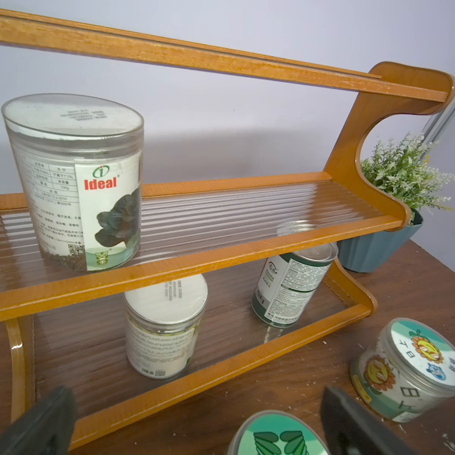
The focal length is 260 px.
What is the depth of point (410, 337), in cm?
29.7
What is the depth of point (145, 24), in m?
0.38
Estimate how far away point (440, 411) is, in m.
0.33
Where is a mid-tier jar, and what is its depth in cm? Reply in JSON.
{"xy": [74, 177], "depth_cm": 15.5}
